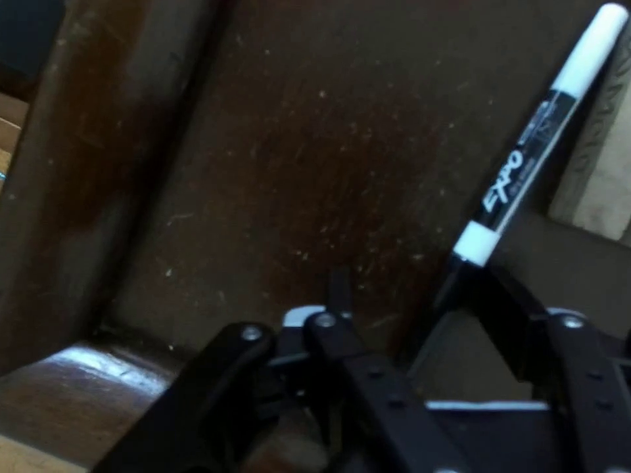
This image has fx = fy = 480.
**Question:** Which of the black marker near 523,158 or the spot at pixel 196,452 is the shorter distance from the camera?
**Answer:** spot at pixel 196,452

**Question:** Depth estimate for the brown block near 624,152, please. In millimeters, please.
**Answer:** 142

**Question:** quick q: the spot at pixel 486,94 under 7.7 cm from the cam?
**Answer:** No.

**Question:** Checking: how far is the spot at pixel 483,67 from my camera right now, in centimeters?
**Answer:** 15.7

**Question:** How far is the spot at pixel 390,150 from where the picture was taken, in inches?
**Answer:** 6.4

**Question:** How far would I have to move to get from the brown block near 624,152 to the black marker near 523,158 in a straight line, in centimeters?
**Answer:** 2.8

